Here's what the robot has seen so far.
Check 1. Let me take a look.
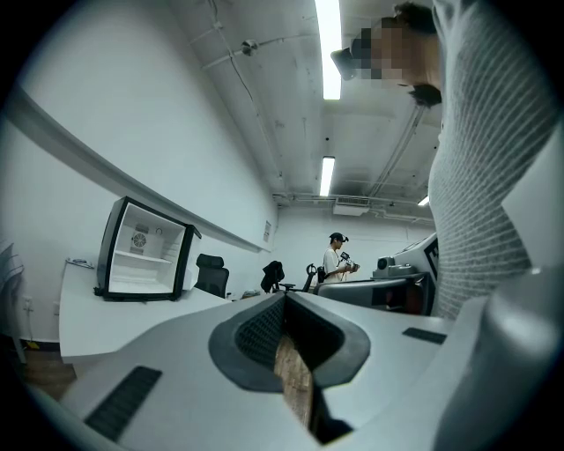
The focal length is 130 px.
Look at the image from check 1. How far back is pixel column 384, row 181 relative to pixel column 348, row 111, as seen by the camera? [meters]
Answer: 1.21 m
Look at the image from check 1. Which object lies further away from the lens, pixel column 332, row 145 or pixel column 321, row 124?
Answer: pixel column 332, row 145
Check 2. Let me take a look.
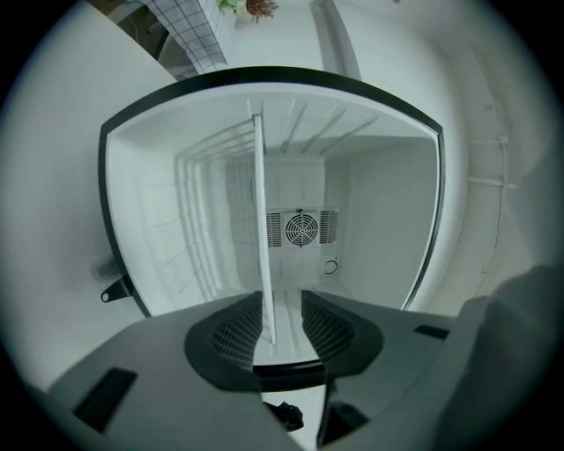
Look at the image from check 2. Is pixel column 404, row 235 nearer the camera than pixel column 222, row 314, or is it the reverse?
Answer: pixel column 222, row 314
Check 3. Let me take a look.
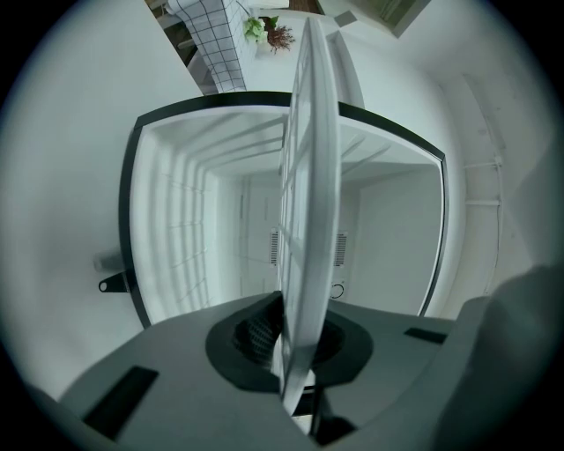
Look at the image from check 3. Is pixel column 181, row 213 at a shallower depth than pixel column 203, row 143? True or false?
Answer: false
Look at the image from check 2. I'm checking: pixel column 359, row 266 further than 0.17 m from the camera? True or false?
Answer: true
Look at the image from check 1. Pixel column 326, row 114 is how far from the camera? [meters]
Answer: 1.82 m
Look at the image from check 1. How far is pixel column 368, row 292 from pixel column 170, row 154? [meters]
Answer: 1.73 m
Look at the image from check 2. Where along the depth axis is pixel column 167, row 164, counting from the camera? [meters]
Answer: 0.18 m
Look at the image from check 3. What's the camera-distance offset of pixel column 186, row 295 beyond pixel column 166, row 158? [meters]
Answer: 0.06 m
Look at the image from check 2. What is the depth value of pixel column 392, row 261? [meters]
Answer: 0.20 m
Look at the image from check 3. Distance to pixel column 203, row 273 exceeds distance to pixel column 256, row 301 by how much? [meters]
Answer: 0.18 m
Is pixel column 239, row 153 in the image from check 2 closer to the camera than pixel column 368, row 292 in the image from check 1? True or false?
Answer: false
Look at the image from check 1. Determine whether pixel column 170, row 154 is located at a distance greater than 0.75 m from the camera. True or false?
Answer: true
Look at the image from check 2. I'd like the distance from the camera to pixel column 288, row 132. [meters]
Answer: 0.16 m
